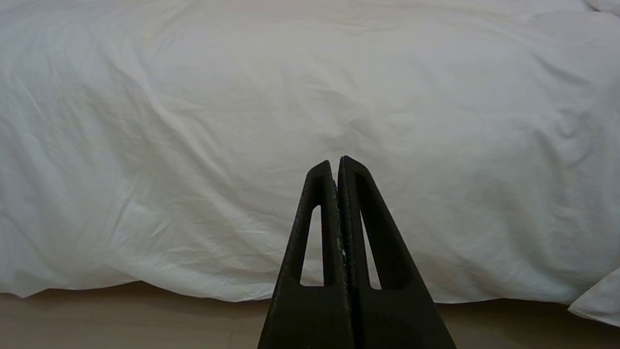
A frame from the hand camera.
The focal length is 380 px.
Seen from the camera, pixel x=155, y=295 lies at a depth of 86.0 cm.
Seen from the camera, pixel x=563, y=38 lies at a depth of 56.6 cm.
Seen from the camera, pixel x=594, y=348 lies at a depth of 78.2 cm.
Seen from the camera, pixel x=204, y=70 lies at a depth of 53.9 cm.
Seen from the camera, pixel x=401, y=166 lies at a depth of 52.1 cm.
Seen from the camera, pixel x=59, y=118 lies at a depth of 55.6 cm.
